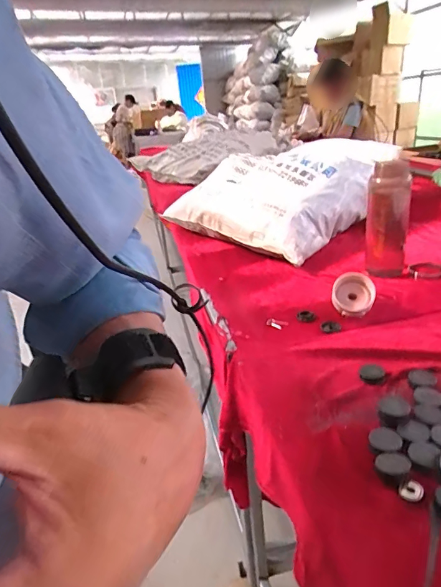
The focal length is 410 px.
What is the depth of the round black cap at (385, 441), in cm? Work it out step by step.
Endpoints: (368, 439), (402, 440)
Actual size ≈ 3.7 cm
Size in the image = sqrt((402 - 368)^2 + (440 - 439)^2) = 34 px
Depth = focal length * actual size / size in the image = 410 * 3.7 / 34 = 44.6 cm
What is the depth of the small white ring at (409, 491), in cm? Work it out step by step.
Endpoints: (398, 491), (424, 491)
Actual size ≈ 2.5 cm
Size in the image = 424 - 398 = 26 px
Depth = focal length * actual size / size in the image = 410 * 2.5 / 26 = 39.4 cm
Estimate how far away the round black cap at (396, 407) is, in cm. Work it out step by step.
Endpoints: (377, 408), (411, 409)
Actual size ≈ 3.9 cm
Size in the image = sqrt((411 - 377)^2 + (409 - 408)^2) = 34 px
Depth = focal length * actual size / size in the image = 410 * 3.9 / 34 = 47.0 cm
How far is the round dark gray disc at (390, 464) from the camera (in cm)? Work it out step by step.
Endpoints: (374, 464), (411, 465)
Actual size ≈ 3.7 cm
Size in the image = sqrt((411 - 374)^2 + (465 - 464)^2) = 37 px
Depth = focal length * actual size / size in the image = 410 * 3.7 / 37 = 41.0 cm
